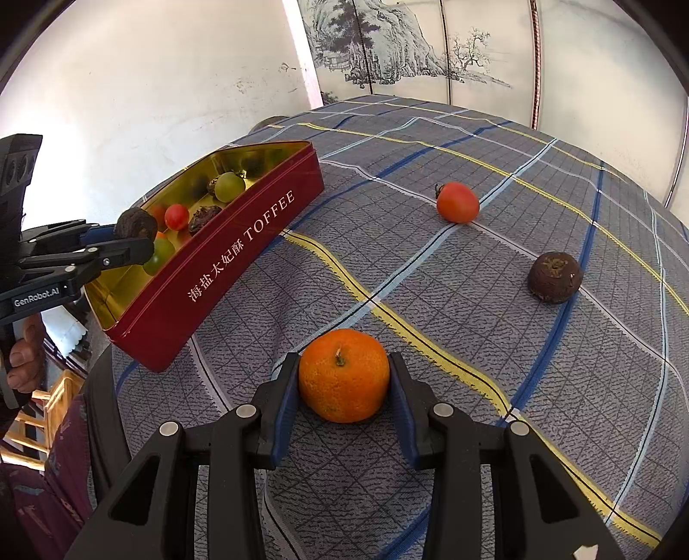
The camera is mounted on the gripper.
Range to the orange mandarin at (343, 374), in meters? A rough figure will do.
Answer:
0.10 m.
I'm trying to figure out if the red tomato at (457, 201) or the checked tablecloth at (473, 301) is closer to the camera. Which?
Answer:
The checked tablecloth.
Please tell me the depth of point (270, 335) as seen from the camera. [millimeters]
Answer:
152 mm.
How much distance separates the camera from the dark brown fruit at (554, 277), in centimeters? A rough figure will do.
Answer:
12 cm.
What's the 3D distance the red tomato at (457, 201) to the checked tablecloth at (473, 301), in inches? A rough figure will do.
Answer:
3 in.
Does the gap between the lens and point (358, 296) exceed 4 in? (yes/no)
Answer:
Yes.
